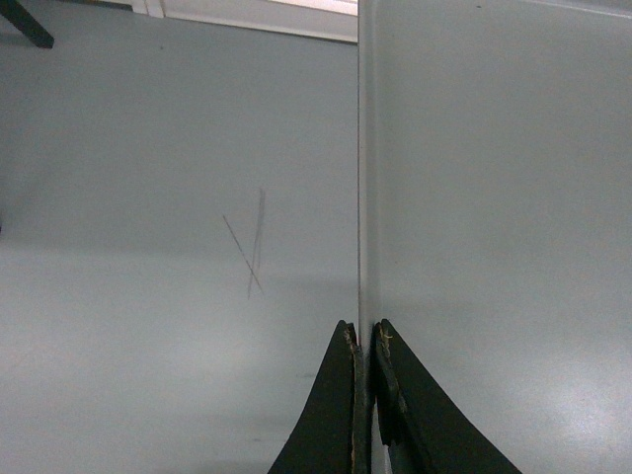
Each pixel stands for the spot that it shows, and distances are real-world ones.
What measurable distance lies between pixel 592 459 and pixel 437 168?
0.10m

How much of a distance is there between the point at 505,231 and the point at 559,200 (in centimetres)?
2.6

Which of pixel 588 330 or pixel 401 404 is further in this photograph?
pixel 588 330

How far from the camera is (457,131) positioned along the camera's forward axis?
14.0 cm

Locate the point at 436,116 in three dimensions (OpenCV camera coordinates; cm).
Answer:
(3.9, -4.6, 14.1)

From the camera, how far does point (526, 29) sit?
0.532ft

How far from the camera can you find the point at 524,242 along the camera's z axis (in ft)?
0.41

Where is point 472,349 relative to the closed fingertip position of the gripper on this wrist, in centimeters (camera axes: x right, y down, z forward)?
(3.1, 0.6, 0.7)

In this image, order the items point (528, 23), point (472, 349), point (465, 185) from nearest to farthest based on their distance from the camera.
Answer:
point (472, 349) → point (465, 185) → point (528, 23)

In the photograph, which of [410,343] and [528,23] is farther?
[528,23]

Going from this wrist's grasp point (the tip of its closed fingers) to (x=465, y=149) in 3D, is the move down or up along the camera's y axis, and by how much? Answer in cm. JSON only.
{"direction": "up", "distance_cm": 5.5}

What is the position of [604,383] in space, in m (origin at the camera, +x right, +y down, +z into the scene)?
(0.082, 0.041, 0.116)

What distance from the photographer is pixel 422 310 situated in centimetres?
11.0

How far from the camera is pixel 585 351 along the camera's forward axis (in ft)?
0.38

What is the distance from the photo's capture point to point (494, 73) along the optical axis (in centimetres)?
15.1

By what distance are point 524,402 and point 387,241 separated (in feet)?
0.19

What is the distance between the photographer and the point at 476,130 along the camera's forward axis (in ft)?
0.46

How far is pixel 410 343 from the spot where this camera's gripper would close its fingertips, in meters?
0.02

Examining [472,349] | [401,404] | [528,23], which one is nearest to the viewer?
[401,404]

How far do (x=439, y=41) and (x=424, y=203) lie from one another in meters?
0.07

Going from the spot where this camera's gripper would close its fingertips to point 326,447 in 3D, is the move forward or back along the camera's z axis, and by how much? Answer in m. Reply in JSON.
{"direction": "back", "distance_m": 0.038}

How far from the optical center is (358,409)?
7.7cm

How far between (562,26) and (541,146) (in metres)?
0.07

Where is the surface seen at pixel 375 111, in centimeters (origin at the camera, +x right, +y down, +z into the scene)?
(1.7, -4.6, 13.6)

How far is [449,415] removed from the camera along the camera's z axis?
0.07m

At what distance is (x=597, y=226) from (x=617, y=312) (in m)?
0.03

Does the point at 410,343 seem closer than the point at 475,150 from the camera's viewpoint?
Yes
